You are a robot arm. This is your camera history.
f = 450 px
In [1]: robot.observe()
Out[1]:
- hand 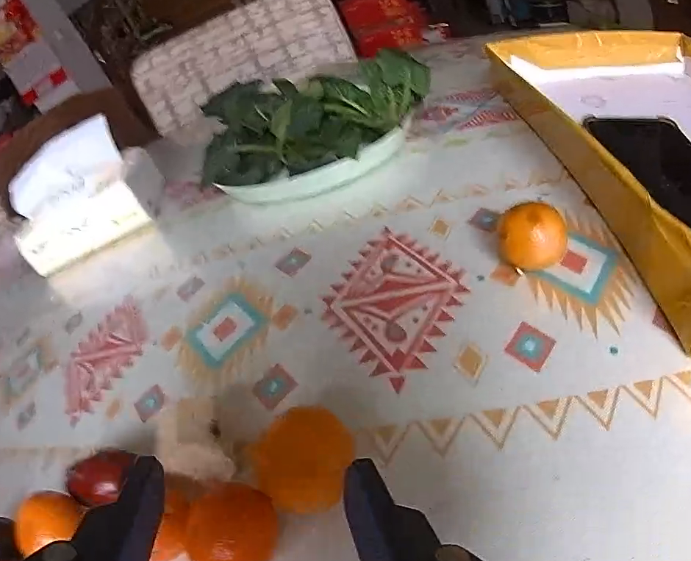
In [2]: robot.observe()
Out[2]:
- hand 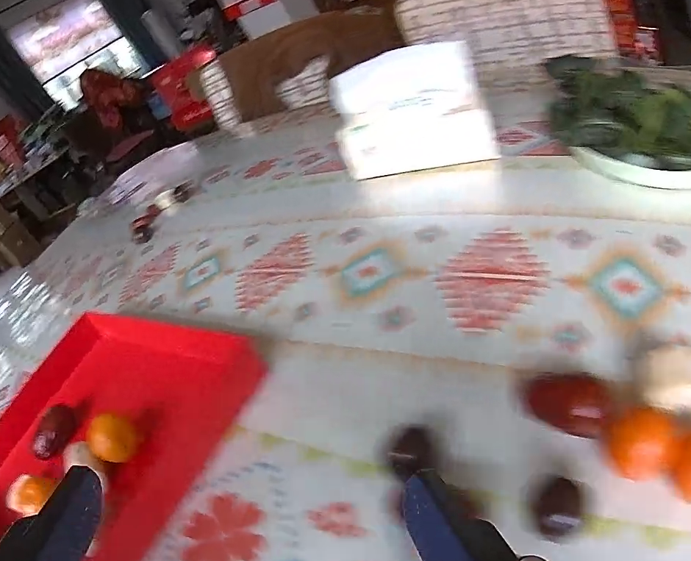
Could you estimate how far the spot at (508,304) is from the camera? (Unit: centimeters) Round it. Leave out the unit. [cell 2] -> 26
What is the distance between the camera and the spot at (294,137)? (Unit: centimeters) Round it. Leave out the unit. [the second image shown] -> 64
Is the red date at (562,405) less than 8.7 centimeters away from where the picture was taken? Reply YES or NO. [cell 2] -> NO
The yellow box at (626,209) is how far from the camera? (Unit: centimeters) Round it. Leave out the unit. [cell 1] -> 18
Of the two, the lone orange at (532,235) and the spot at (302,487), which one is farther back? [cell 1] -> lone orange at (532,235)
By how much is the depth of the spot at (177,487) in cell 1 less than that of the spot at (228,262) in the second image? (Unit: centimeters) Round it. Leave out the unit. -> 28
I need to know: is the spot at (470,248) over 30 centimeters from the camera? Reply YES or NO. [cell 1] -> NO
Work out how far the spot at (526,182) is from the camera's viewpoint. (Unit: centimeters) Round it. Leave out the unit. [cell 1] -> 26
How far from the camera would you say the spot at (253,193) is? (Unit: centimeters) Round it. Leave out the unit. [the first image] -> 31
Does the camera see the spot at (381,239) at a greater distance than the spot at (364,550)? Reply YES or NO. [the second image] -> YES
